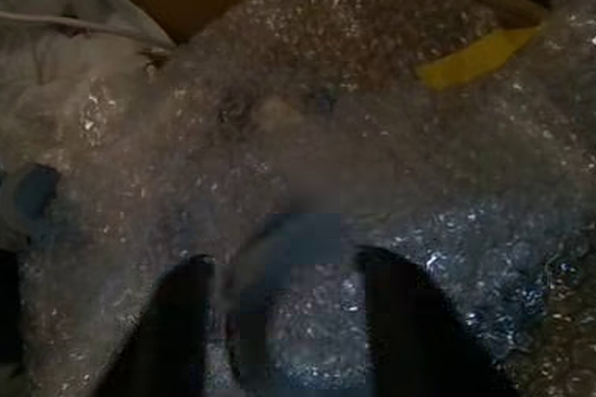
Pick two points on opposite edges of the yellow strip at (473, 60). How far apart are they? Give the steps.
Actual span ≈ 4.4 cm
Edge pixels: (426, 84), (540, 28)
Apparent span = sqrt((540 - 426)^2 + (84 - 28)^2) = 127 px
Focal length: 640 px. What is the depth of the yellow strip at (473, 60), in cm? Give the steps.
Distance from the camera = focal length * actual span / apparent span = 640 * 4.4 / 127 = 22.2 cm
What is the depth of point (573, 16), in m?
0.21
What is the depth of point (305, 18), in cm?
25.8
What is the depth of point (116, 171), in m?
0.26
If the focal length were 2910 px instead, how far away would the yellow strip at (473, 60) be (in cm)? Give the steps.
Distance from the camera = focal length * actual span / apparent span = 2910 * 4.4 / 127 = 100.8 cm
